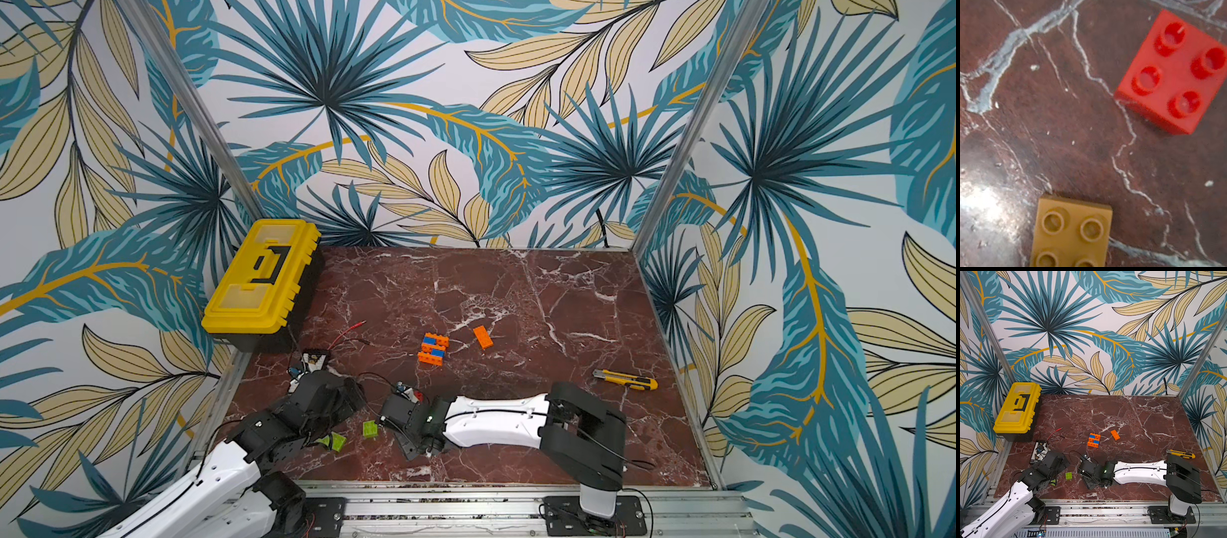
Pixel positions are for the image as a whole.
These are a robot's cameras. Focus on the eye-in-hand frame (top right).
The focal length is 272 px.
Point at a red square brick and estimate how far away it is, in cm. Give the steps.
Location: (1176, 71)
Endpoints: (1137, 53), (1213, 98)
Size in pixels = √((1213 − 1137)² + (98 − 53)²) = 88 px
Real size ≈ 3.2 cm
Distance from the camera = focal length × real size ÷ size in pixels = 272 × 3.2 ÷ 88 = 9.9 cm
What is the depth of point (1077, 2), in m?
0.119
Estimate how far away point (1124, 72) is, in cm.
11.9
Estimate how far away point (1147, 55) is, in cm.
10.0
